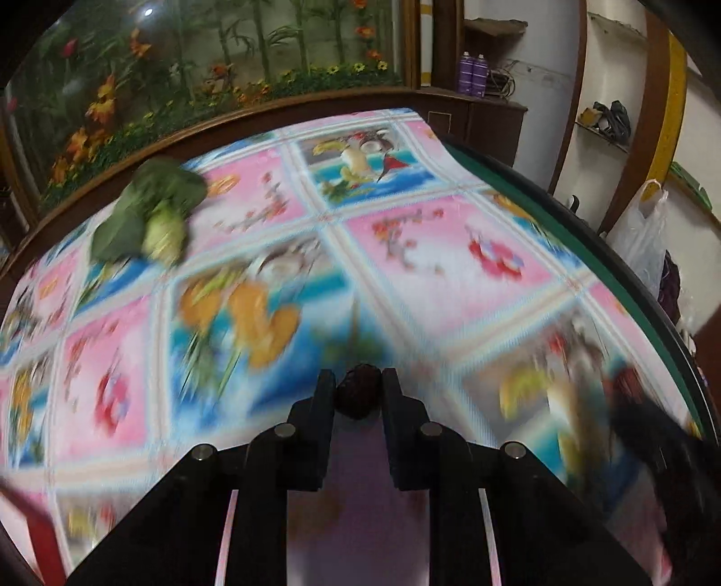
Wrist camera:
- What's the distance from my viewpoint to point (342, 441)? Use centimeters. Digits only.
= 10.7
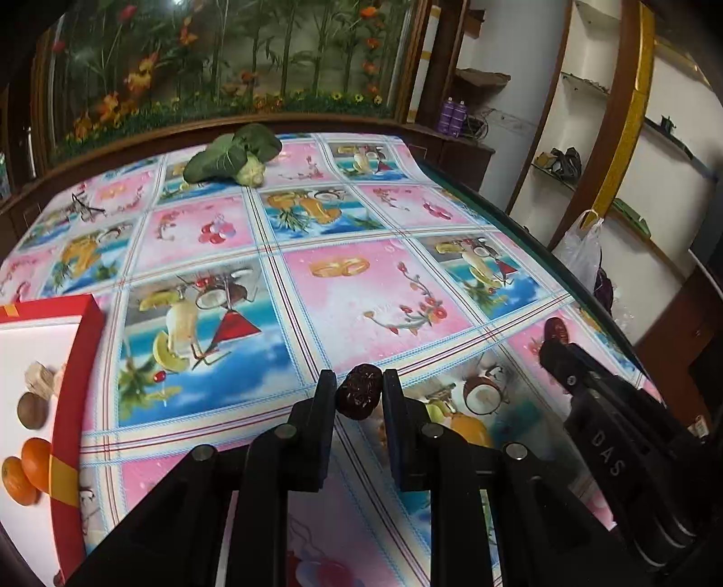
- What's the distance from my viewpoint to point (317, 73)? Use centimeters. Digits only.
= 90.3
